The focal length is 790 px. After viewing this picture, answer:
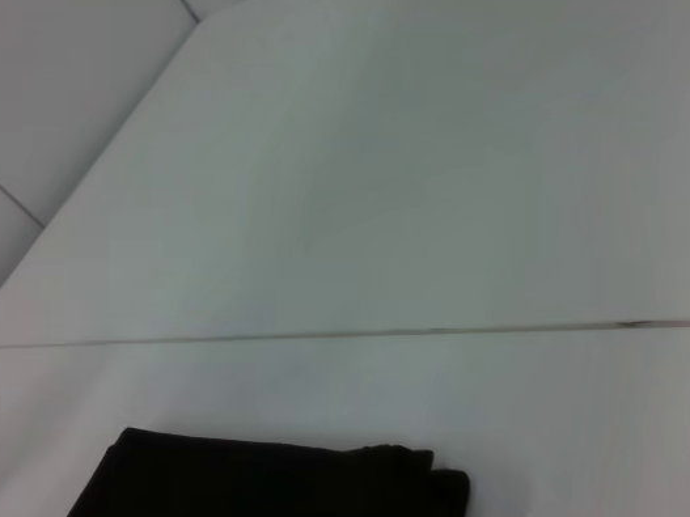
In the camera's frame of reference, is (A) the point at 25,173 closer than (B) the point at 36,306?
No

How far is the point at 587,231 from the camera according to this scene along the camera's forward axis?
445 millimetres

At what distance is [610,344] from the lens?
1.267ft

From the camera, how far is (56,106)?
3.101ft

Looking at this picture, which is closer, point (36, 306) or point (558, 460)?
point (558, 460)

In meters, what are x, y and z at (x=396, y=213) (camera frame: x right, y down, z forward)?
(0.036, -0.031, 0.554)

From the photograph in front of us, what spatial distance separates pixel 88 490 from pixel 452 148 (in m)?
0.339

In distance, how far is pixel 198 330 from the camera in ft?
1.934

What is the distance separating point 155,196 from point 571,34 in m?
0.430

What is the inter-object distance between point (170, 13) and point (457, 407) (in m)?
0.831

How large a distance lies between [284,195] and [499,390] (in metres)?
0.308

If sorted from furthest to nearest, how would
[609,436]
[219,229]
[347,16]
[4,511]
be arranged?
[347,16] → [219,229] → [4,511] → [609,436]

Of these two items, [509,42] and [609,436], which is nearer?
[609,436]

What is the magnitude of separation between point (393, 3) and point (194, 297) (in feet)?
1.244

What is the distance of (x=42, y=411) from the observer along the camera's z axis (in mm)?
635

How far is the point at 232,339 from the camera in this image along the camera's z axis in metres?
0.559

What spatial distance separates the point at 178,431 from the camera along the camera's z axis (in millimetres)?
522

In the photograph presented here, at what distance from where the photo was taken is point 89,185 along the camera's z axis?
92.6 centimetres

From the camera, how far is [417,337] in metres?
0.460

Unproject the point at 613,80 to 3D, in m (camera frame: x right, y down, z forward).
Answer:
(0.175, -0.117, 0.525)

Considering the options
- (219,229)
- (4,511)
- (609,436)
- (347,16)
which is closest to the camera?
(609,436)

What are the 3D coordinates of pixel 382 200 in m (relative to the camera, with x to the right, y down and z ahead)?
(0.028, -0.042, 0.573)

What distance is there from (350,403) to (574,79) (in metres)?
0.274
